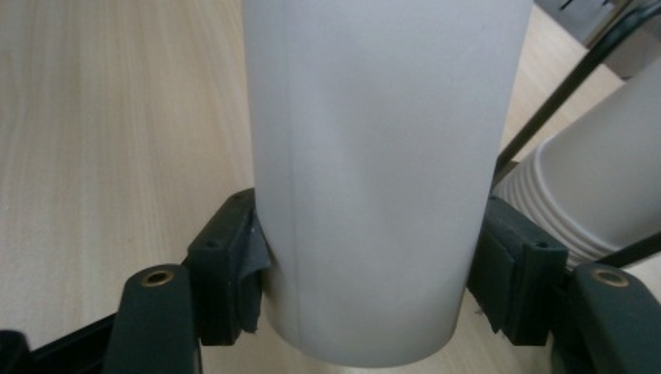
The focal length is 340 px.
How much depth separates the cup at (374, 156) from the point at (151, 251), in mm?
=> 119
How much depth separates the point at (284, 254) from the point at (621, 189), in mm?
=> 73
How much depth separates the point at (490, 343) from the point at (233, 175), in mm?
=> 30
What depth does the camera see the point at (80, 284) at, in mm?
=> 159
How much distance separates the camera from the point at (547, 164), in mm?
=> 165
